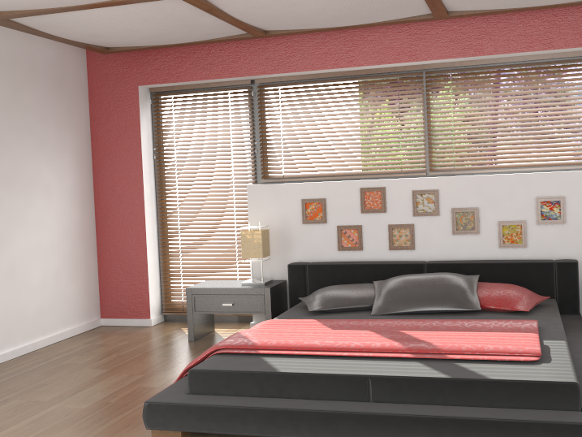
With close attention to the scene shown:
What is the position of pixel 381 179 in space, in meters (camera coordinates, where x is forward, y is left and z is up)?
(5.89, -0.75, 0.32)

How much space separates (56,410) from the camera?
13.4ft

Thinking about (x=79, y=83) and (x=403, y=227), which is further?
(x=79, y=83)

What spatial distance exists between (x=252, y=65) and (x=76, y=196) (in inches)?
74.2

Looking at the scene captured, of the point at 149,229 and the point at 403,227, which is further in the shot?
the point at 149,229

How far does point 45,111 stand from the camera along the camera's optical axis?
230 inches

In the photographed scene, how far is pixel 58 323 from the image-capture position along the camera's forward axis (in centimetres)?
596

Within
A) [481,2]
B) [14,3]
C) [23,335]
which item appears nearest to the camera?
[14,3]

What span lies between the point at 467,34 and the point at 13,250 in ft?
12.4

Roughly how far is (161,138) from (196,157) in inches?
14.8

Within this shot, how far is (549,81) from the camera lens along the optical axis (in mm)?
5409

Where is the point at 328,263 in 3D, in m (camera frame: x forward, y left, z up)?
(5.58, -0.29, -0.35)

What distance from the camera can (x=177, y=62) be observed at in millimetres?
6150

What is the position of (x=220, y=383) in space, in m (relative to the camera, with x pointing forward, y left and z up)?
(3.57, 0.35, -0.81)

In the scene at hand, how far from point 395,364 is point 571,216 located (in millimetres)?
2366

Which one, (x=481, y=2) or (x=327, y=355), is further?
(x=481, y=2)

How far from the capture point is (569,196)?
5.16 m

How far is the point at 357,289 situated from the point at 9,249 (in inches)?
102

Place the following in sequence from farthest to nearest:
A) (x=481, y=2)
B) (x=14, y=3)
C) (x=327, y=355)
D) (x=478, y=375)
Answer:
(x=481, y=2) > (x=14, y=3) > (x=327, y=355) > (x=478, y=375)

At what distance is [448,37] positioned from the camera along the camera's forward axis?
545cm

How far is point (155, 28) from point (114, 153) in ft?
5.54

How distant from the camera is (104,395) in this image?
14.3ft

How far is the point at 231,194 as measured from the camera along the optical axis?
6.28 metres
